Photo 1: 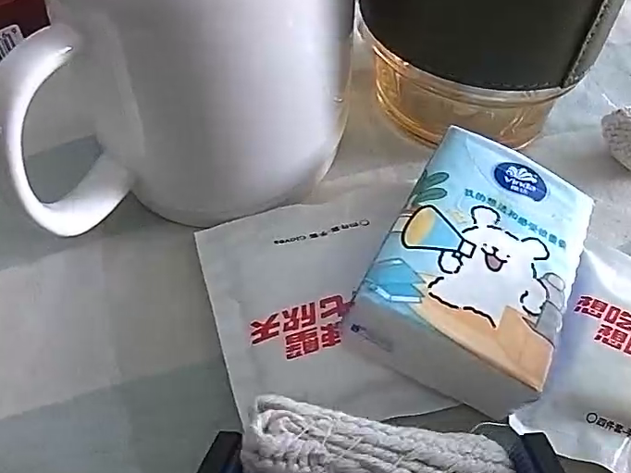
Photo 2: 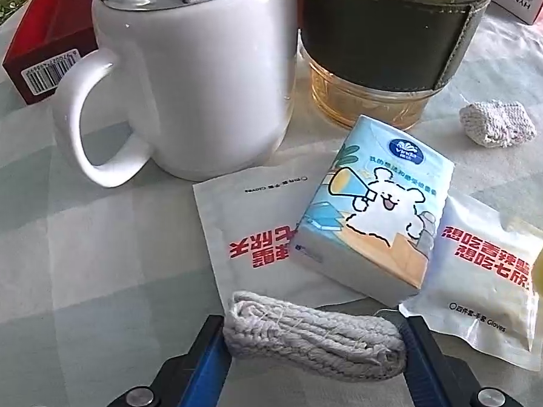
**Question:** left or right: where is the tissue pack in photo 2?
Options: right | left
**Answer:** right

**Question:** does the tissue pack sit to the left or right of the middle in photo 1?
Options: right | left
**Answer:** right

